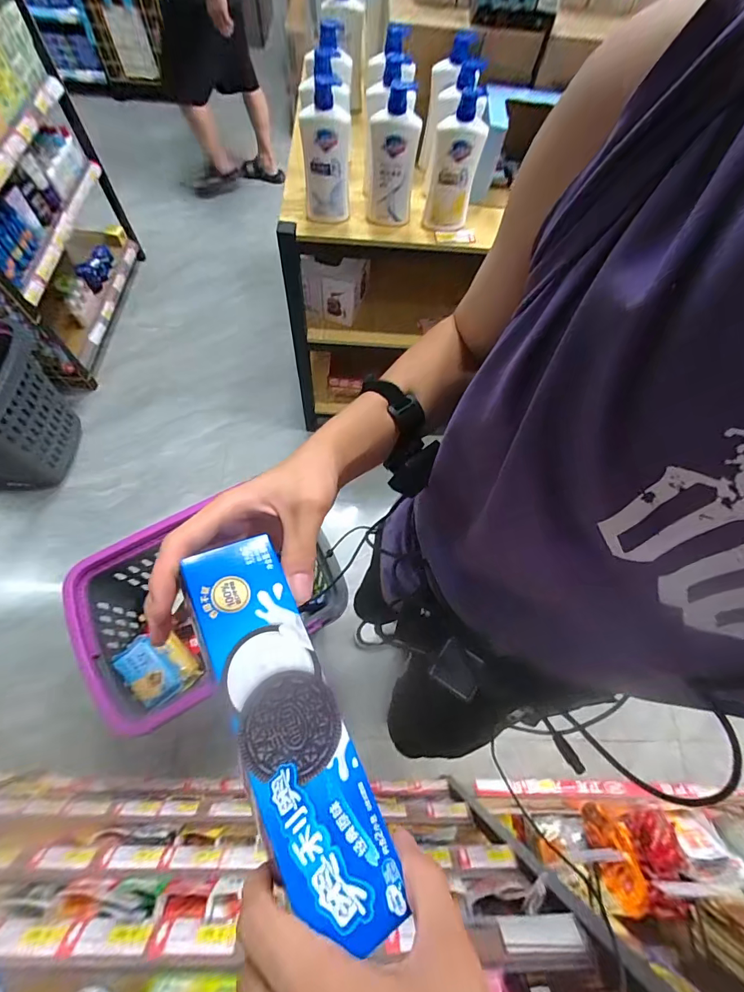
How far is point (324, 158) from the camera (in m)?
0.822
